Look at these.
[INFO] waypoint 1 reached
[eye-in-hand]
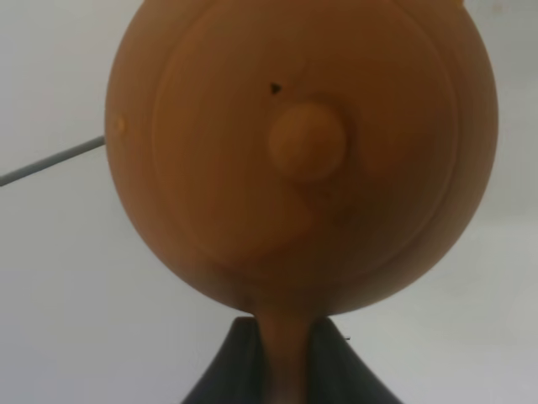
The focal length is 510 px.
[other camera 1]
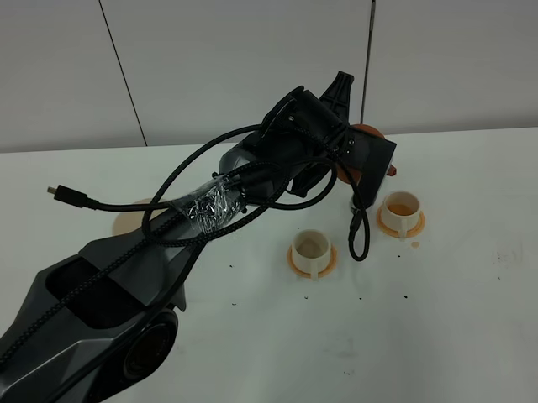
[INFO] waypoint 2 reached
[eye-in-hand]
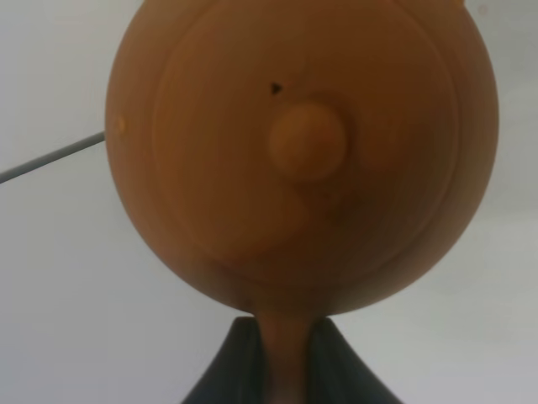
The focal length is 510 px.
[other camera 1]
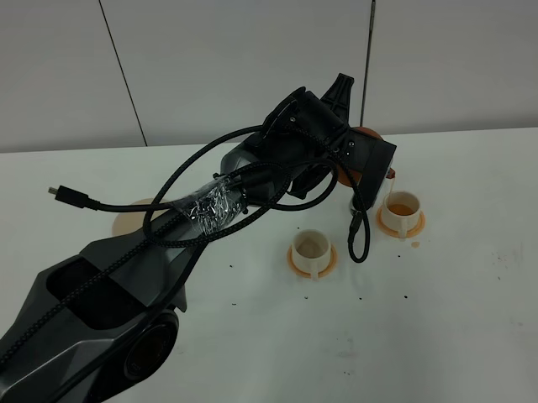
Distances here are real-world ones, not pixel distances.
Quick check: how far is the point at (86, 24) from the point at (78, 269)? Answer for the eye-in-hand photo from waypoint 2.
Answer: 5.6in
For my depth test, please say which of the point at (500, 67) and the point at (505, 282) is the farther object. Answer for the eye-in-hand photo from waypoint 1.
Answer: The point at (505, 282)
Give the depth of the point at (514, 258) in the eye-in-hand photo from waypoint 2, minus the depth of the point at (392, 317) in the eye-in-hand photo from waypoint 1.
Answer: -1.4in
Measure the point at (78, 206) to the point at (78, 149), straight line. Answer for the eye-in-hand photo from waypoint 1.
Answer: 1.3in
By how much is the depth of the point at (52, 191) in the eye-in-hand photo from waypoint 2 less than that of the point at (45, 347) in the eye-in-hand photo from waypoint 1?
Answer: 1.9in
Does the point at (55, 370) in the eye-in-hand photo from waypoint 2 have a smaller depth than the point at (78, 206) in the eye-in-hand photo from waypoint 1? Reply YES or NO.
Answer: NO
